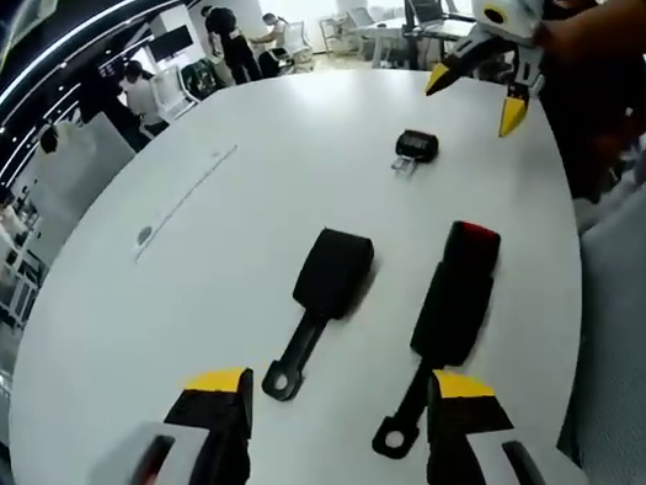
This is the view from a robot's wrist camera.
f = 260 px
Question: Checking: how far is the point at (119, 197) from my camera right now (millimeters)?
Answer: 555 mm

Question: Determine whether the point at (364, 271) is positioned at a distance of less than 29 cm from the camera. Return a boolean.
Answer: true

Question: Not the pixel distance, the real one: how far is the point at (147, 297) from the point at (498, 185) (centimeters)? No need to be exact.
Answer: 49 cm

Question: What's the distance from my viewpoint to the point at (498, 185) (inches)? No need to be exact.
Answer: 11 in

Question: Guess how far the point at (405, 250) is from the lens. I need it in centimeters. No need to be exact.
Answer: 25 cm

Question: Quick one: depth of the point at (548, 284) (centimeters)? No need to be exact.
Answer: 18 cm

